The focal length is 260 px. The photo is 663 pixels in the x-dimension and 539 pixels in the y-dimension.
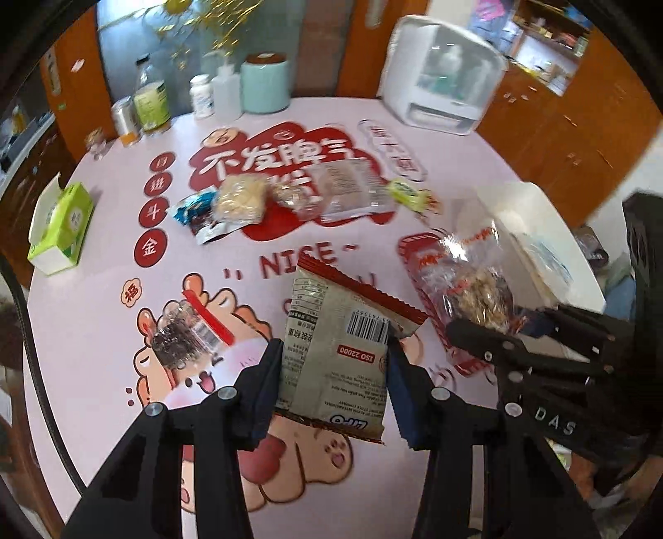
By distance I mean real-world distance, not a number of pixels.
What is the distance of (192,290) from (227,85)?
1.326ft

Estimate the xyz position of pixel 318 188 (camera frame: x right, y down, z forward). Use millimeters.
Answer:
(-17, -134, 351)

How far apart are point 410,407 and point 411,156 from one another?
1.589ft

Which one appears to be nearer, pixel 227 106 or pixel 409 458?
pixel 409 458

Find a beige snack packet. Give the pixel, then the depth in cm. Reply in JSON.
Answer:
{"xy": [340, 353], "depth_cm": 10.2}

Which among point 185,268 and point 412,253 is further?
point 412,253

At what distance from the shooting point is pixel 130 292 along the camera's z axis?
242 mm

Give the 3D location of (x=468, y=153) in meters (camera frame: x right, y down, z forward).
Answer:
(0.345, -0.316, 0.506)

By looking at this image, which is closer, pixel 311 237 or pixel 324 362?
pixel 324 362

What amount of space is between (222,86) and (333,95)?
0.33m

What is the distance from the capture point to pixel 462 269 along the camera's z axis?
15.1cm

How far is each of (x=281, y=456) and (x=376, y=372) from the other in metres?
0.17

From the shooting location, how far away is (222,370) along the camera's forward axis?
0.23m

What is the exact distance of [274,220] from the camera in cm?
31.8

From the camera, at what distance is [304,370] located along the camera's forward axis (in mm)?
97

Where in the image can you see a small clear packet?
(187, 336)

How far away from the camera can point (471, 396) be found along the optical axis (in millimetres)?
248

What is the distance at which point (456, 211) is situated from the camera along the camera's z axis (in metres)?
0.39

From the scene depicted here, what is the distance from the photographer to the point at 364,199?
30.9 centimetres
